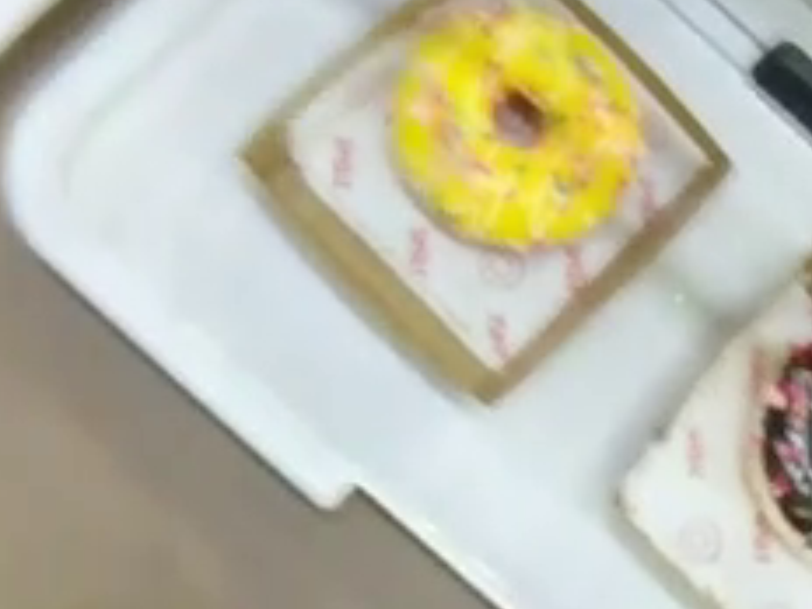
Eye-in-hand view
* **the yellow donut physical width (centimeters):** 9.1
